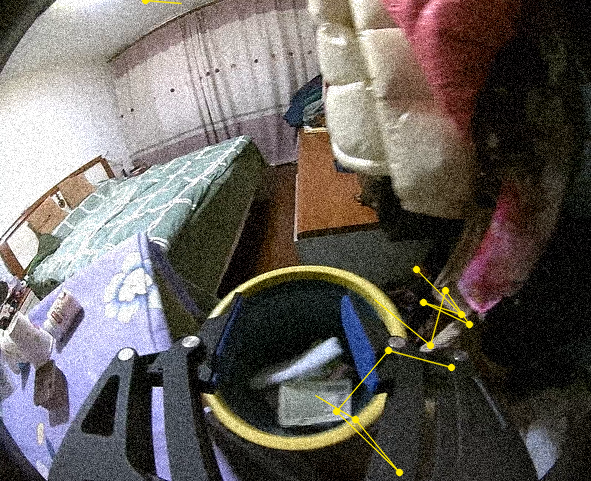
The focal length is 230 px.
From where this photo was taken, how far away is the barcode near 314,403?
277 mm.

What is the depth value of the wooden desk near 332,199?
699 mm.

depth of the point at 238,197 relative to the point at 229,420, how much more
1219 mm.

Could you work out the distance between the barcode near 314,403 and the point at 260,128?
2791 mm.

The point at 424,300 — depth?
570 mm.

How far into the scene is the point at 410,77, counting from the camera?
145 mm.

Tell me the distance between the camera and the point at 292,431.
255 mm.

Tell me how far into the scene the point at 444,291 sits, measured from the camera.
268 mm.

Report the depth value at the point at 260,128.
2507 mm.

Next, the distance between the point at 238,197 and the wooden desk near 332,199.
836 mm.

